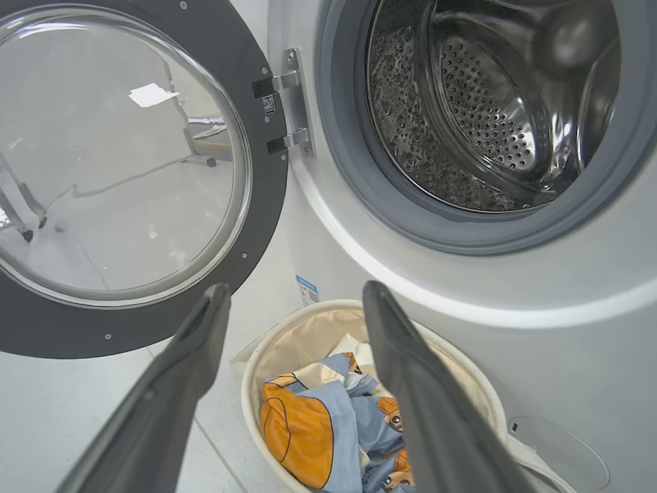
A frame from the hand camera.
Between the basket at column 270, row 342 and the surface at column 48, row 55, the more distant from the lens is the basket at column 270, row 342.
A string stretched from the basket at column 270, row 342 to the surface at column 417, row 34 would measure 55.4 cm.
From the lens, the surface at column 231, row 199 is about 43.0 cm away.
The z-distance from the camera to the surface at column 430, row 224 is 43.0 cm.
The camera sees the surface at column 417, row 34 at a depth of 57.9 cm.
The surface at column 48, row 55 and the surface at column 231, row 199 sit about 23.0 cm from each other.
As far as I can tell, the surface at column 66, row 334 is 35.3 cm from the camera.
